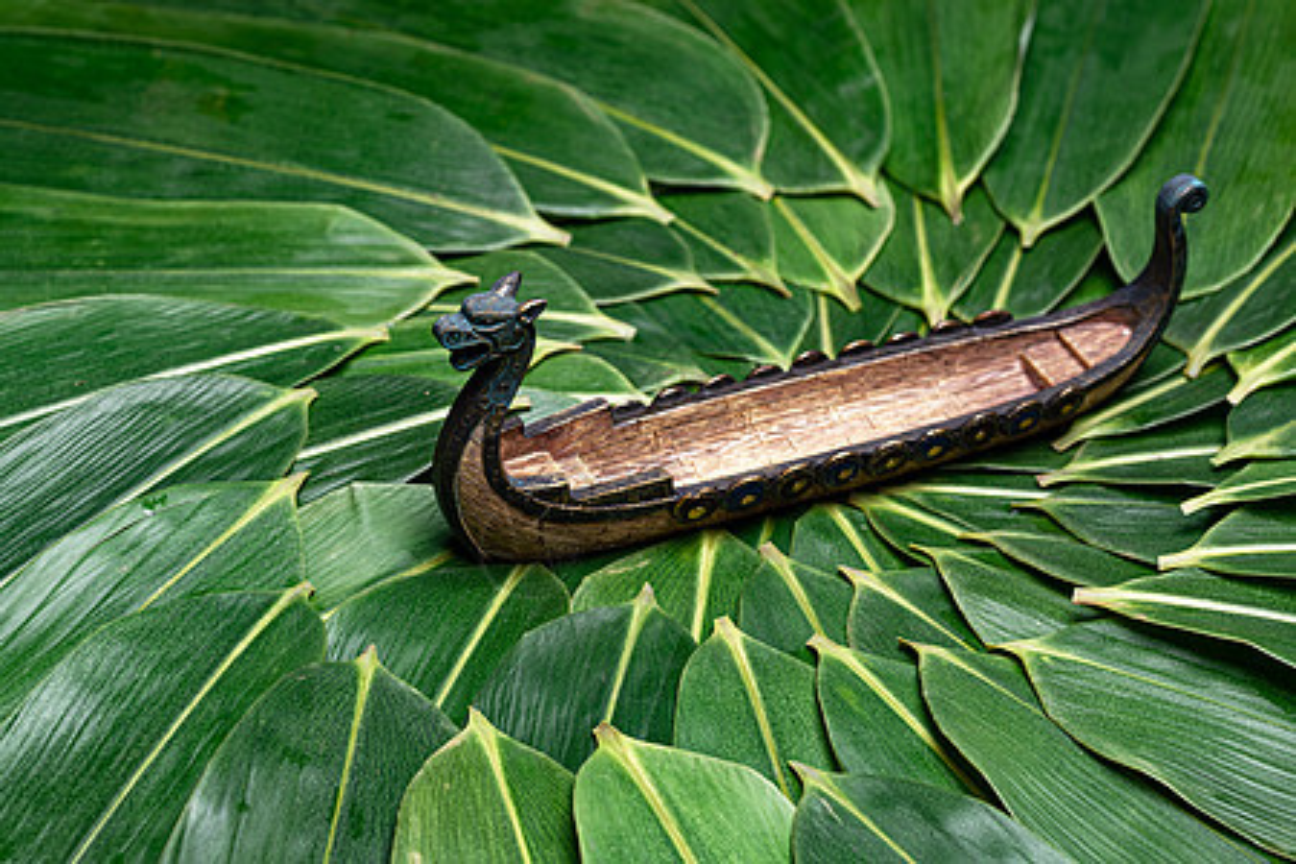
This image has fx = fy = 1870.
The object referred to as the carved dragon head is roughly 2.9 cm long.
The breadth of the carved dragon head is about 1.9 cm.
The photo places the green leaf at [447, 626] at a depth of 51.6 cm.
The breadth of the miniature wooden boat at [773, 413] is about 4.4 cm.
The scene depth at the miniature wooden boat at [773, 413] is 60.0 cm.
